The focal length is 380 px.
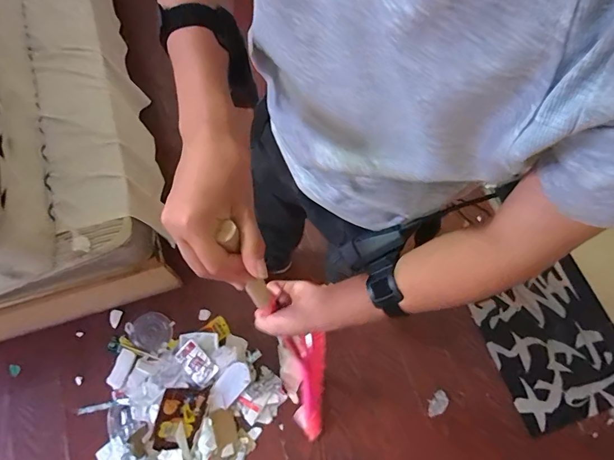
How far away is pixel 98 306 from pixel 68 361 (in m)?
0.192

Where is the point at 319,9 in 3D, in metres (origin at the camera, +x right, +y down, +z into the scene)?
(0.008, -0.150, 0.259)

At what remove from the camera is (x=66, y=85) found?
1067mm

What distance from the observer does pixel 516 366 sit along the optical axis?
4.074 ft

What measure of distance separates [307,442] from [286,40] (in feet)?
3.862

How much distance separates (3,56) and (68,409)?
3.400ft

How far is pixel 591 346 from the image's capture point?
1242 mm

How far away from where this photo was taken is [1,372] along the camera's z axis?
119.7 cm

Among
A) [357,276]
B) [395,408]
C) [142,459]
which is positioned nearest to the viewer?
[357,276]

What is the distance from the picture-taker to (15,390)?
1.191m

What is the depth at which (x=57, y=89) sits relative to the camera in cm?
105.0

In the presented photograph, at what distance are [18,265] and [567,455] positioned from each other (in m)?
1.605

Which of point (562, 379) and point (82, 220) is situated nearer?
point (82, 220)

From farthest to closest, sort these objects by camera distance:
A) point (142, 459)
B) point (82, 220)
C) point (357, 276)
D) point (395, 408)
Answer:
point (395, 408), point (142, 459), point (82, 220), point (357, 276)

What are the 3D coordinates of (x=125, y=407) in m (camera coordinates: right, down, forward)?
(-0.552, 0.540, 1.162)

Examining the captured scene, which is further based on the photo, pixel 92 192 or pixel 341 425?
pixel 341 425

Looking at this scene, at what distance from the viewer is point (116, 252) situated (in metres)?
0.942

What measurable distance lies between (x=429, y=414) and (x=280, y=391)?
47.7cm

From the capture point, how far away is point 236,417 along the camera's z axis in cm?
115.7

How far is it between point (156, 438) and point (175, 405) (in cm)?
9.5

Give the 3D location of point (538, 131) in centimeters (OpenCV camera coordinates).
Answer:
(12.7, -5.4, 21.0)

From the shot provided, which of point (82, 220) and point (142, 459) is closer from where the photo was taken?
point (82, 220)

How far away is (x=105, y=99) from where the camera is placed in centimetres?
106.6
